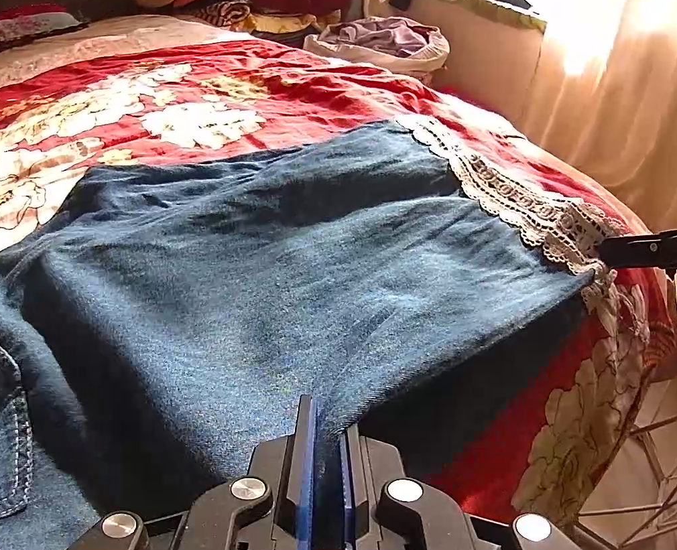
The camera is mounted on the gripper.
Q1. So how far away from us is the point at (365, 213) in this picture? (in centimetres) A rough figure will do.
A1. 23cm

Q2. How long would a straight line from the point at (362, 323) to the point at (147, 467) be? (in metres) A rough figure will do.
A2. 0.10m

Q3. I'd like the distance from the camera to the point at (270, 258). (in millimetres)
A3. 190mm

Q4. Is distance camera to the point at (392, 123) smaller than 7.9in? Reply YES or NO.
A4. NO

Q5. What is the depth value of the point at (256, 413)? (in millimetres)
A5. 128mm

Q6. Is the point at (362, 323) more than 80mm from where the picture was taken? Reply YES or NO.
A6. YES

